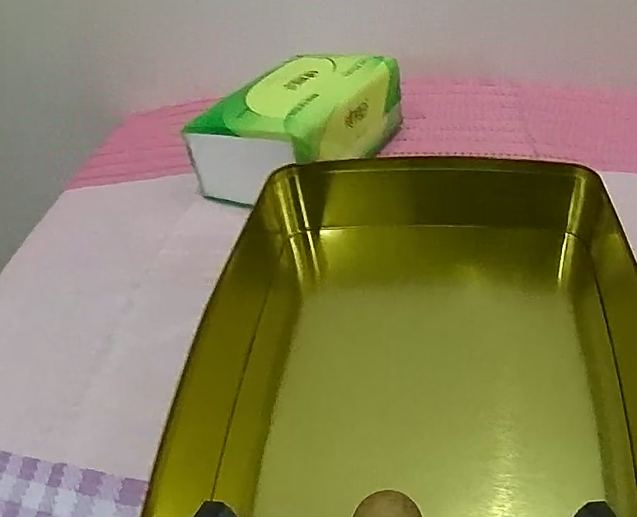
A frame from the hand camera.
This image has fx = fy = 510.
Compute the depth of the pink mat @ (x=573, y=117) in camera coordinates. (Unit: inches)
Approximately 14.9in

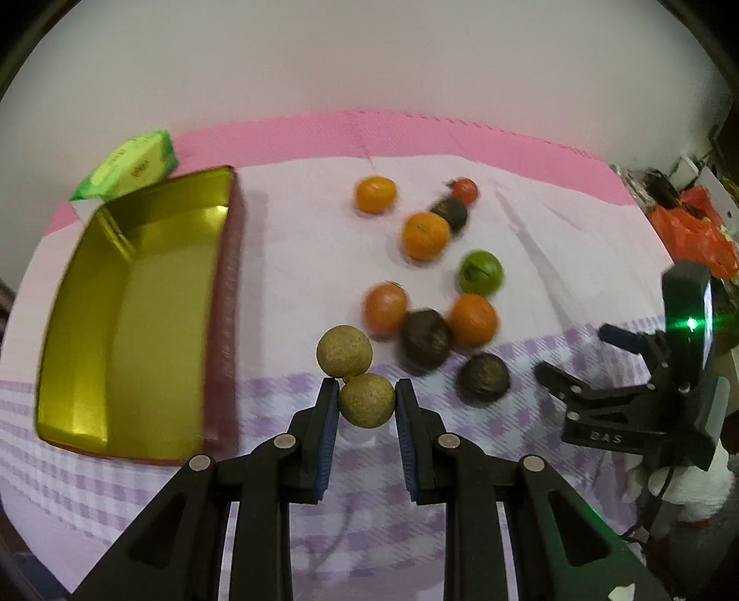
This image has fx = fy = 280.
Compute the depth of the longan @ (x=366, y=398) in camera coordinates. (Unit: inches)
Approximately 4.2in

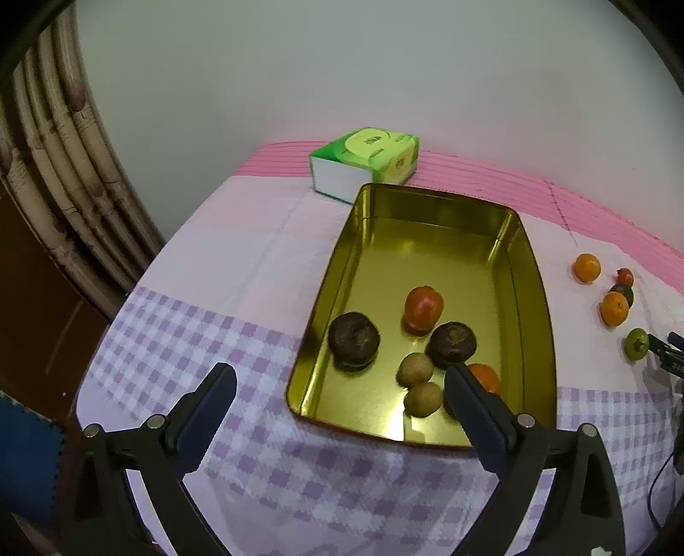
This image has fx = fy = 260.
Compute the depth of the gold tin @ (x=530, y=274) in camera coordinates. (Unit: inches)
Approximately 7.6in

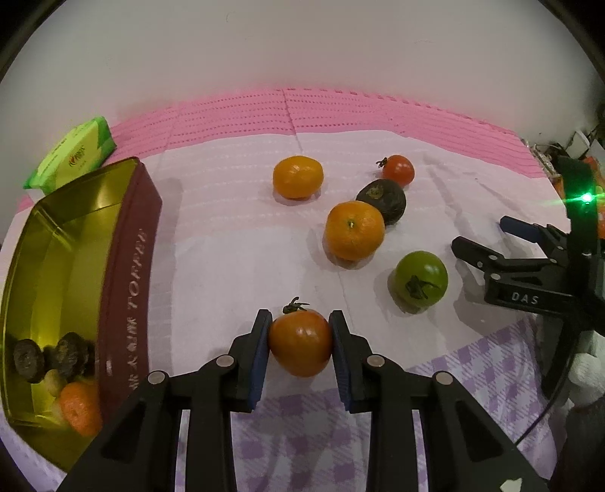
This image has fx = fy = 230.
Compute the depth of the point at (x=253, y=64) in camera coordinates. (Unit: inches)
Approximately 10.1in

